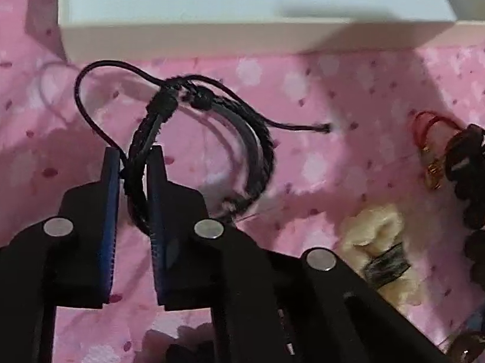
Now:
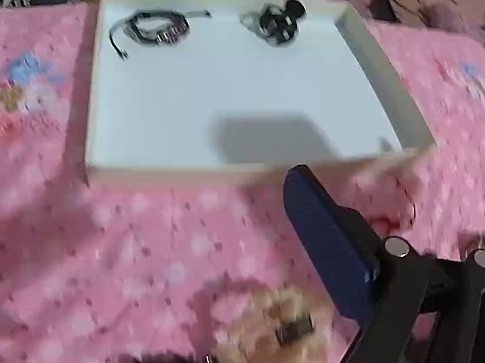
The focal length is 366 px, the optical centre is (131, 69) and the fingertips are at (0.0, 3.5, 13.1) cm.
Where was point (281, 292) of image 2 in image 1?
[372, 211]
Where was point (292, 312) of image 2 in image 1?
[387, 240]
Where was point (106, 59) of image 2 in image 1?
out of view
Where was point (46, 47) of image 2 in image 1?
out of view
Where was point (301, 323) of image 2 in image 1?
[396, 257]
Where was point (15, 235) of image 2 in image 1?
out of view
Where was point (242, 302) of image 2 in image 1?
[314, 229]
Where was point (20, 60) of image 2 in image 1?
out of view
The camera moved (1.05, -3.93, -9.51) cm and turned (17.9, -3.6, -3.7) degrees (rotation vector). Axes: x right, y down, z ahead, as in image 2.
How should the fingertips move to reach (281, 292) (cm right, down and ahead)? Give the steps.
Same point in image 1: (372, 211)
Lens distortion: too large to triangulate
Estimated depth ≈ 19.1 cm
Right of the camera ≈ 9.7 cm
Down from the camera ≈ 14.5 cm
Offset = (right, down, depth) - fingertips = (9.7, 14.5, 19.1) - (0.0, 3.5, 13.1) = (9.7, 11.0, 6.0) cm
Between the fingers? no
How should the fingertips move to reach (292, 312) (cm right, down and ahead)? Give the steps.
Same point in image 1: (387, 240)
Lens distortion: too large to triangulate
Estimated depth ≈ 18.1 cm
Right of the camera ≈ 10.4 cm
Down from the camera ≈ 15.7 cm
Offset = (right, down, depth) - fingertips = (10.4, 15.7, 18.1) - (0.0, 3.5, 13.1) = (10.4, 12.2, 5.0) cm
Between the fingers? no
